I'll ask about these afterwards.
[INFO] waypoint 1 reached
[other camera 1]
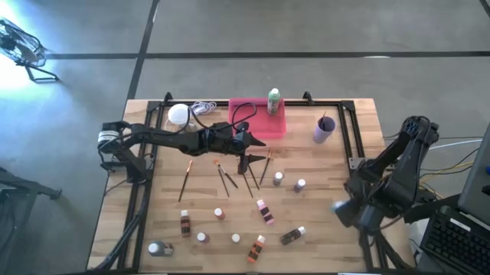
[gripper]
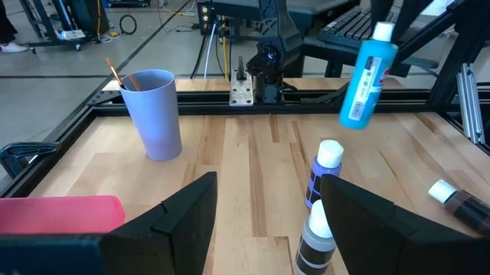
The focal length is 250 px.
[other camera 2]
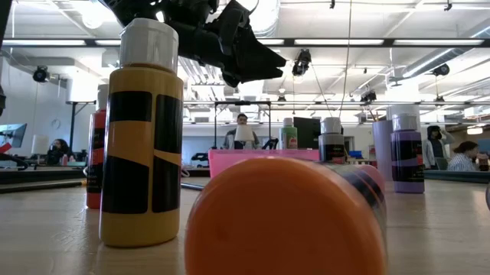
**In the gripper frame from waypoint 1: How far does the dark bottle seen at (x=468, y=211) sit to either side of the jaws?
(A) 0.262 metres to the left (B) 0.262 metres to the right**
(B)

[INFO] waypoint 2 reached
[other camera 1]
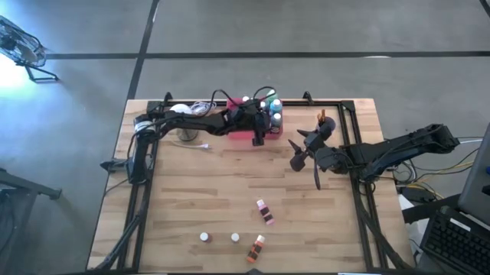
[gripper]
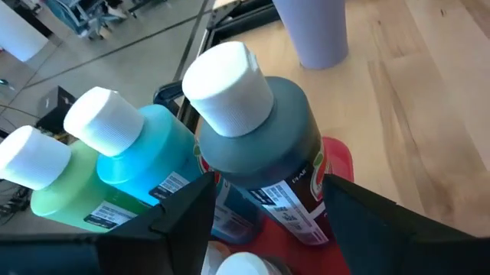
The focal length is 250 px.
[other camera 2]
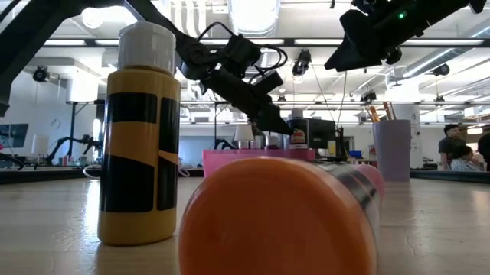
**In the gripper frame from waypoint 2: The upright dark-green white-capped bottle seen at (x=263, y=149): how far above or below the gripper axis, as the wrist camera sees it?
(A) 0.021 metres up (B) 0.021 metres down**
(A)

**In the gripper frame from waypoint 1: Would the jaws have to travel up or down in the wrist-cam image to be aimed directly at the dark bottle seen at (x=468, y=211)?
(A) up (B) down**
(B)

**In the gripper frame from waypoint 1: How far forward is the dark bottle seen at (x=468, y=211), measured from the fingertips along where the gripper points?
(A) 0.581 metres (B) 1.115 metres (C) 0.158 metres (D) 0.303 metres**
(C)

